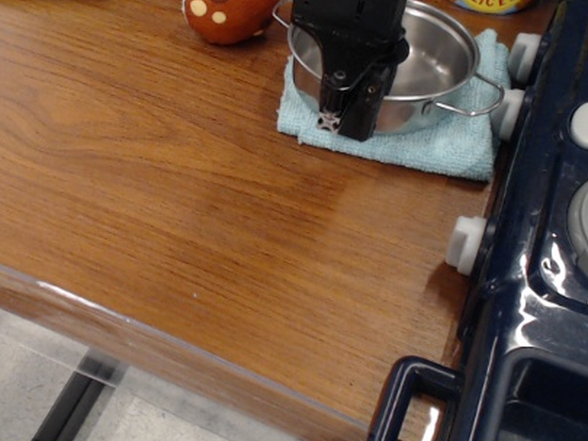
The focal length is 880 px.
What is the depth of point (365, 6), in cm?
38.6
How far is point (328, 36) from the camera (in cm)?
39.8
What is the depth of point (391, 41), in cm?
39.8
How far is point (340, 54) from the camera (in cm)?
38.9
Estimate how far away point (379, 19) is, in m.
0.39
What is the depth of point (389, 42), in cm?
39.7
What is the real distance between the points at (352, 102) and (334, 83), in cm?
3.1
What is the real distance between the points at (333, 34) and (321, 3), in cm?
1.5
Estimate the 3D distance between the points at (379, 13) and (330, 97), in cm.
4.3
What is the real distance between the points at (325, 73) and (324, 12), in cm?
3.5
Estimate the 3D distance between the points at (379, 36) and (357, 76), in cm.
2.6
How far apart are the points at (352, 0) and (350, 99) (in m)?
0.04
